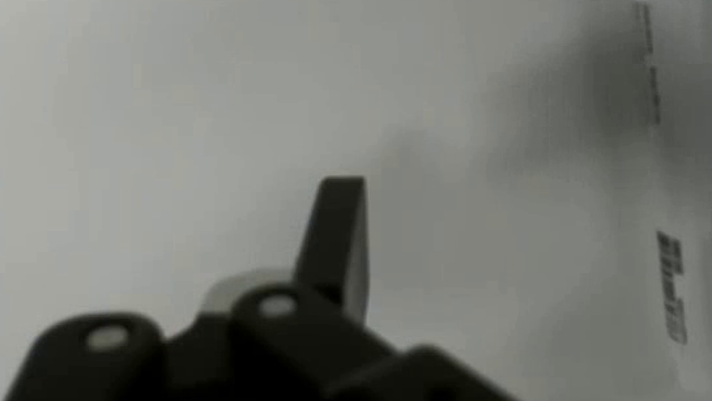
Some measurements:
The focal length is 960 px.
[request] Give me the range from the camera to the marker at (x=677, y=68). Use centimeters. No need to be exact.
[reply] About 17 cm from the camera.
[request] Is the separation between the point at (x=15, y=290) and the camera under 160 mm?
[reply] no
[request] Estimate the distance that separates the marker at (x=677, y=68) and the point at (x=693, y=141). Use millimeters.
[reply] Around 16 mm.
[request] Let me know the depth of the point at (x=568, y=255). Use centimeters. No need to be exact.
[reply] It's roughly 21 cm from the lens.
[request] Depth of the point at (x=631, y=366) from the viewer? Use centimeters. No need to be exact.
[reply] About 22 cm.
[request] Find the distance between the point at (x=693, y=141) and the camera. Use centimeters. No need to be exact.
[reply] Somewhere near 18 cm.
